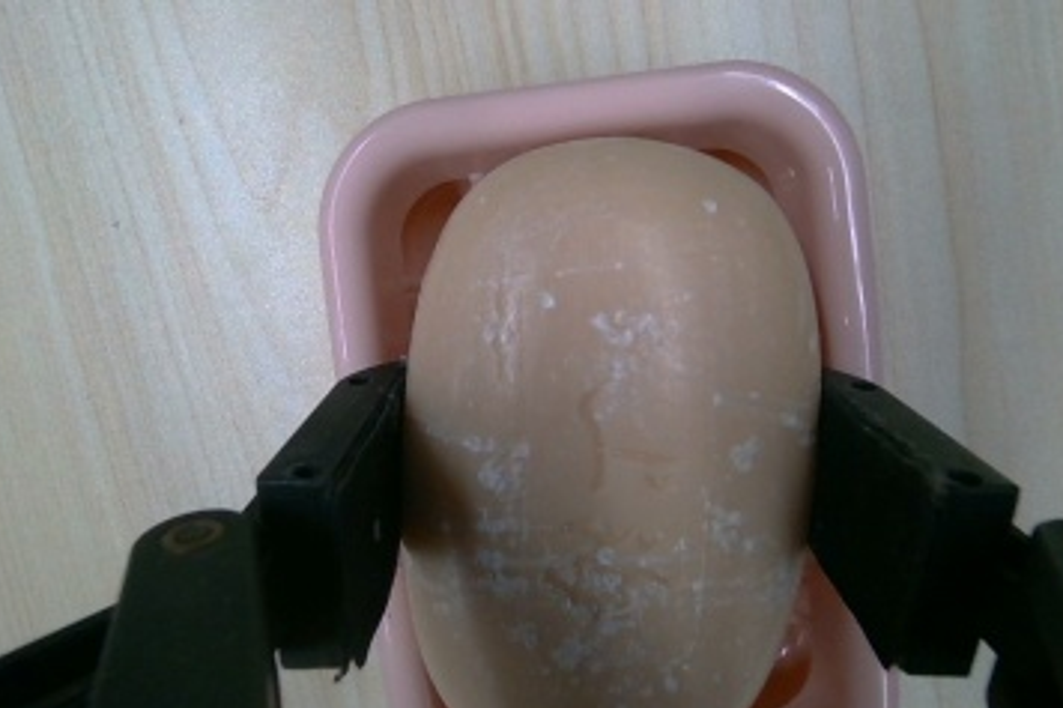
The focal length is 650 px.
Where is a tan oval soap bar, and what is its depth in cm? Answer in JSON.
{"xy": [613, 395], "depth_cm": 6.9}
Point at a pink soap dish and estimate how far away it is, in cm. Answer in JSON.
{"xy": [742, 112], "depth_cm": 9.8}
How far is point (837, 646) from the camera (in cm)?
10.6
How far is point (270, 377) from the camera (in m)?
0.137
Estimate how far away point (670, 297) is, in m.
0.069
